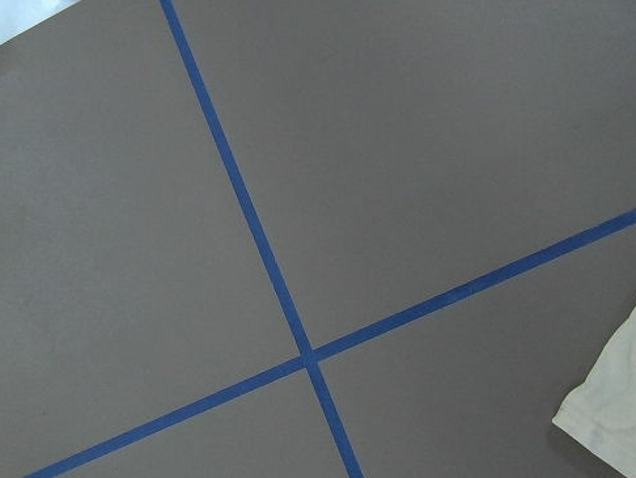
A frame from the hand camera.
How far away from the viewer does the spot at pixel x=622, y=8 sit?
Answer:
Depth: 48.4 centimeters.
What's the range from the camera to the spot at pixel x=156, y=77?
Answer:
55.3 centimeters, roughly.
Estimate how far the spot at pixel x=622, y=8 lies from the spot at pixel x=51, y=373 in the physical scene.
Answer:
They're about 54.7 centimeters apart.
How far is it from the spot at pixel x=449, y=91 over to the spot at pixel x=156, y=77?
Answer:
Straight line: 25.8 centimeters.
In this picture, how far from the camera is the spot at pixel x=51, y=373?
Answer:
Its depth is about 50.8 centimeters.
